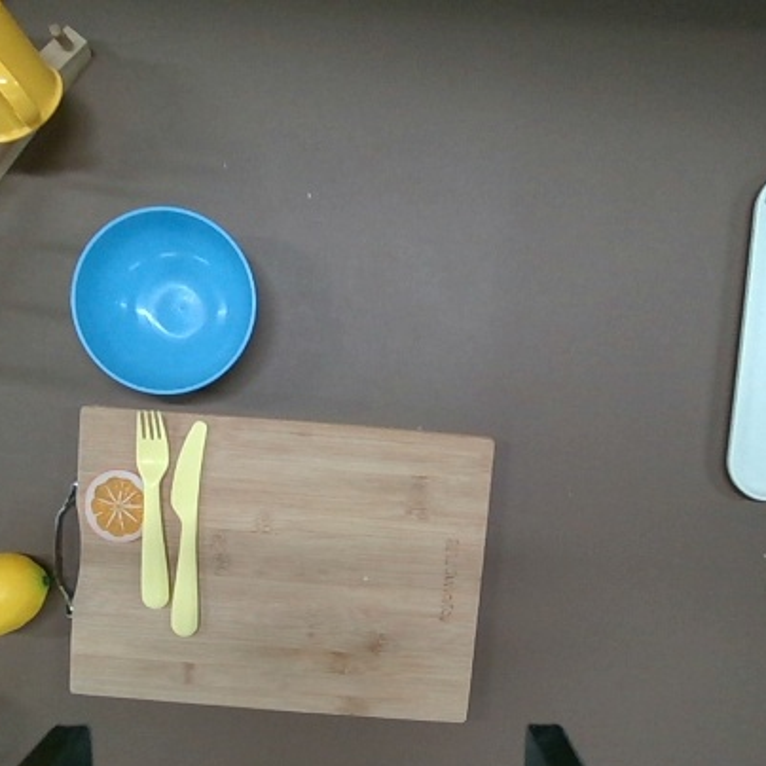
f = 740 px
Gust hitting the orange seen at 116,492 on its outward-facing side: would it move left or right in the photo?
[A] right
[B] left
=> [A] right
Would shoving the orange seen at 116,492 rightward bring it closer to the middle of the picture?
[A] yes
[B] no
=> [A] yes
